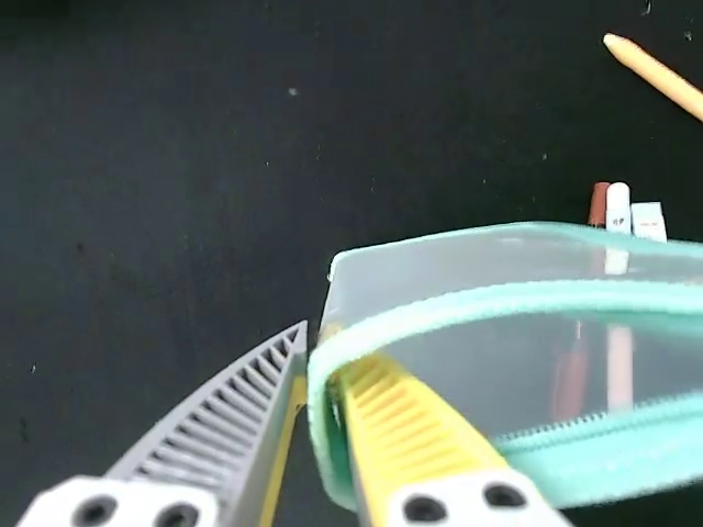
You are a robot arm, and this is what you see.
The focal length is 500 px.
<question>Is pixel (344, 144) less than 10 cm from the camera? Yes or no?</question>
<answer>no</answer>
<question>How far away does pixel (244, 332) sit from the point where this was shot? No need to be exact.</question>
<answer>The z-distance from the camera to pixel (244, 332) is 30 cm.</answer>
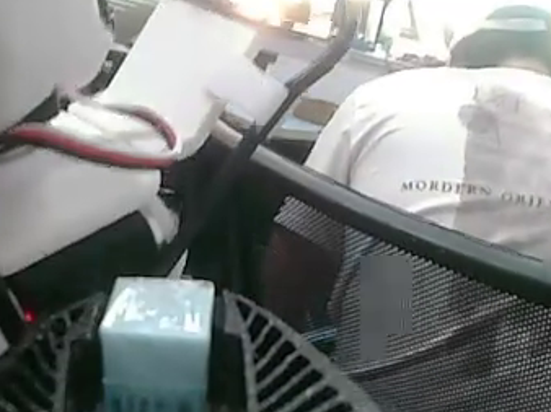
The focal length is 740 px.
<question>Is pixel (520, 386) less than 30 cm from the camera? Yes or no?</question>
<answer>no</answer>
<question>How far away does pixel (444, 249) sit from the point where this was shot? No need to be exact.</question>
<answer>The z-distance from the camera to pixel (444, 249) is 63 cm.</answer>
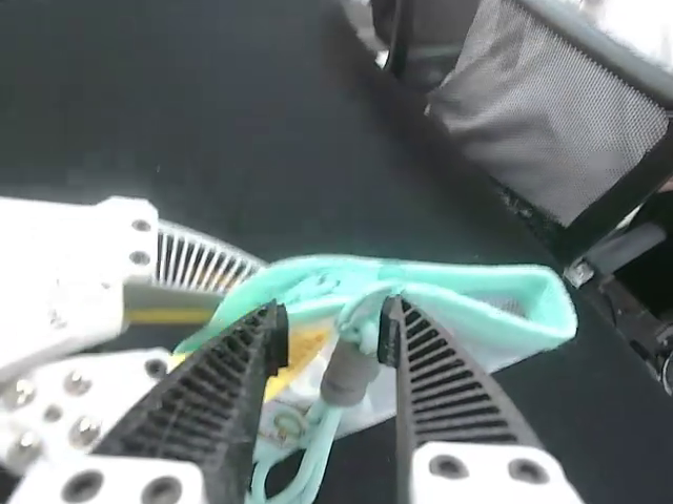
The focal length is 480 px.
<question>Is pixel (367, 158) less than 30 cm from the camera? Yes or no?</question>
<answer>no</answer>
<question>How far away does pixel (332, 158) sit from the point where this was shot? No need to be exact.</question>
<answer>The z-distance from the camera to pixel (332, 158) is 50 cm.</answer>
